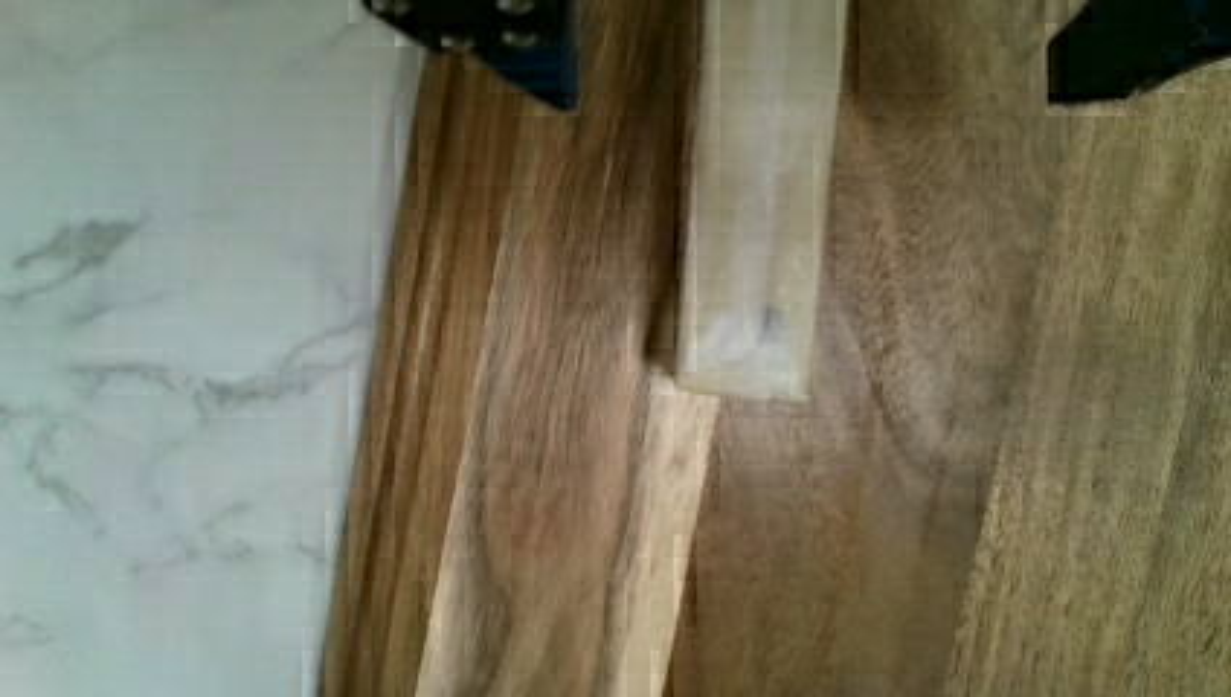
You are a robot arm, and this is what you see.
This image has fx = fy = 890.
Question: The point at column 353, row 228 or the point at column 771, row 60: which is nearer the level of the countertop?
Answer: point at column 353, row 228

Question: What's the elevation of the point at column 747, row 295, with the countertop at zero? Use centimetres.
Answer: 4.8

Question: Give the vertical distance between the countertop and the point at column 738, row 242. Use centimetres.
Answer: 4.8

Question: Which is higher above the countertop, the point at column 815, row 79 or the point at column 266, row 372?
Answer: point at column 815, row 79

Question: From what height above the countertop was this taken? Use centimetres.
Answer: 24.1

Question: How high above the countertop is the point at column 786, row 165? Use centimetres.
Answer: 4.8

